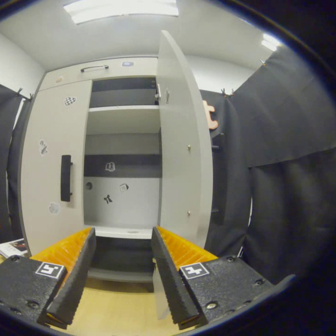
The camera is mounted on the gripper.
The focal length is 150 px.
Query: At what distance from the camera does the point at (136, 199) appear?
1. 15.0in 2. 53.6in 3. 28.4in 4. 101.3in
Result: 3
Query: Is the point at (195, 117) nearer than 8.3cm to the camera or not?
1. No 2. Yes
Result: 1
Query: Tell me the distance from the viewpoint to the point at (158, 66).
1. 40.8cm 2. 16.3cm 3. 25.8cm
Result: 1
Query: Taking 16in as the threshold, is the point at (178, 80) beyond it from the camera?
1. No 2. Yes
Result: 1
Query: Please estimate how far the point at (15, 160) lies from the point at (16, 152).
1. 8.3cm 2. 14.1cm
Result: 1
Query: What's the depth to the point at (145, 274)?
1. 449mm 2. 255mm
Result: 1
